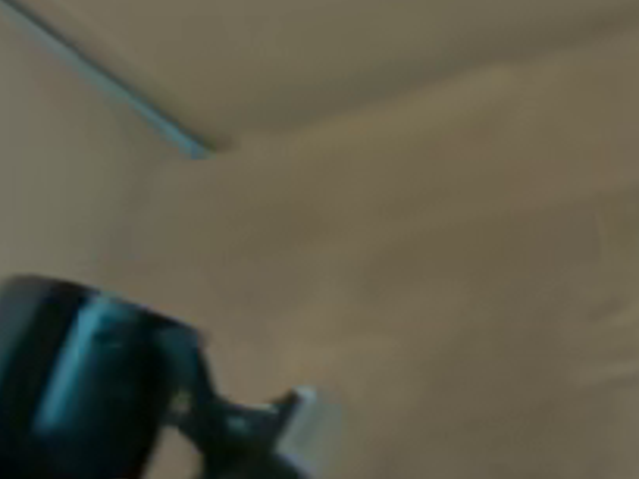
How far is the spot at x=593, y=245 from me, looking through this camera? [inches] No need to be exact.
25 in
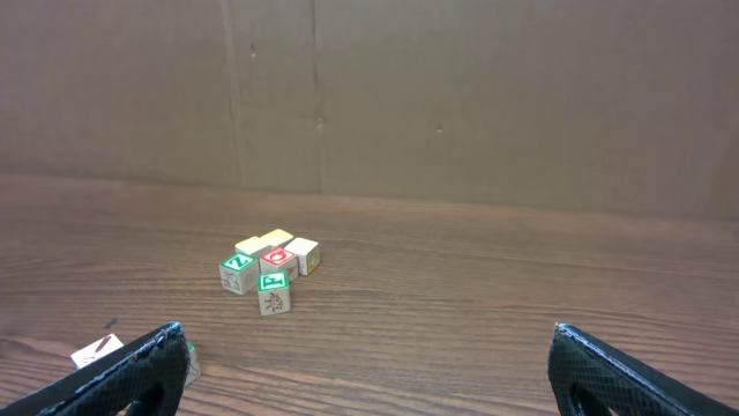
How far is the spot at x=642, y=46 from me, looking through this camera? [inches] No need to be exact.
20 in
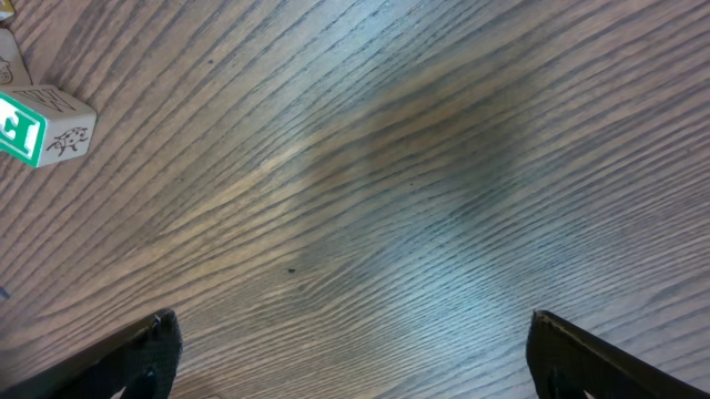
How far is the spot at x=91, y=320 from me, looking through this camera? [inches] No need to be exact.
10 in
